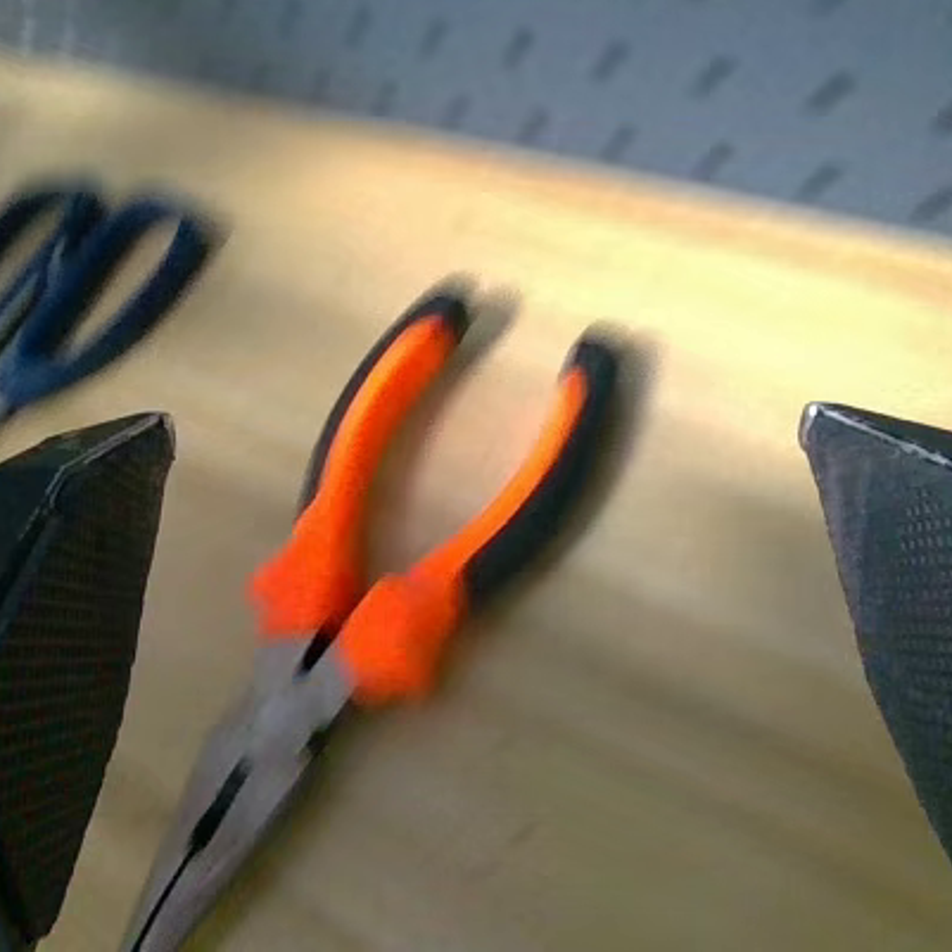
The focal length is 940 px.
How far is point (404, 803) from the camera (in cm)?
16.9
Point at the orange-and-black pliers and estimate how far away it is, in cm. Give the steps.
Position in the image: (345, 644)
Endpoints: (255, 579), (430, 684)
Size in pixels = √((430 − 255)² + (684 − 579)²) = 204 px
Actual size ≈ 4.1 cm
Depth = focal length × actual size ÷ size in pixels = 940 × 4.1 ÷ 204 = 18.9 cm
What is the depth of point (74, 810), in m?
0.07
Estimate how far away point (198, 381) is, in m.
0.24
